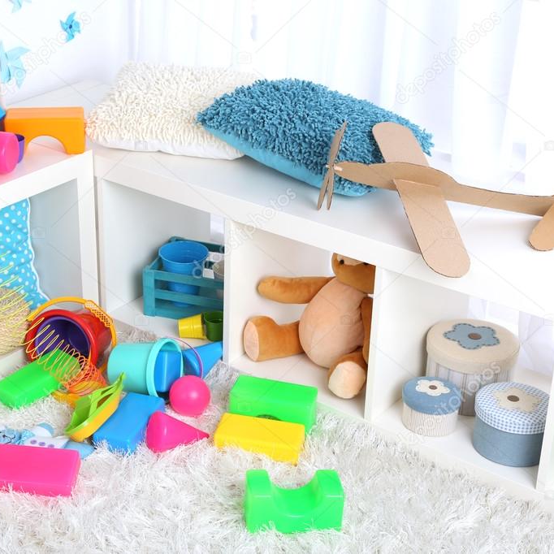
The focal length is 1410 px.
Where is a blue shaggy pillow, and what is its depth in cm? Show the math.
Position in the image: (300, 128)
Edges: (197, 114), (430, 147)
Span in pixels = sqrt((430 - 197)^2 + (147 - 114)^2) = 235 px
Real span ≈ 43.8 cm
Depth = focal length * real span / span in pixels = 1410 * 43.8 / 235 = 262.8 cm
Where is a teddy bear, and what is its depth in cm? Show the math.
Position in the image: (320, 322)
Edges: (244, 339), (370, 314)
Span in pixels = sqrt((370 - 244)^2 + (339 - 314)^2) = 128 px
Real span ≈ 24.4 cm
Depth = focal length * real span / span in pixels = 1410 * 24.4 / 128 = 268.8 cm
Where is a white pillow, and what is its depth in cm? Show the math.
Position in the image: (163, 110)
Edges: (87, 121), (257, 78)
Span in pixels = sqrt((257 - 87)^2 + (121 - 78)^2) = 175 px
Real span ≈ 34.7 cm
Depth = focal length * real span / span in pixels = 1410 * 34.7 / 175 = 279.6 cm
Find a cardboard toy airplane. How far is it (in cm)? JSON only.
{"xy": [443, 188], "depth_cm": 245.8}
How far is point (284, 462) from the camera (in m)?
2.499
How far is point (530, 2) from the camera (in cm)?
270.5
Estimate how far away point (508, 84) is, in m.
2.829
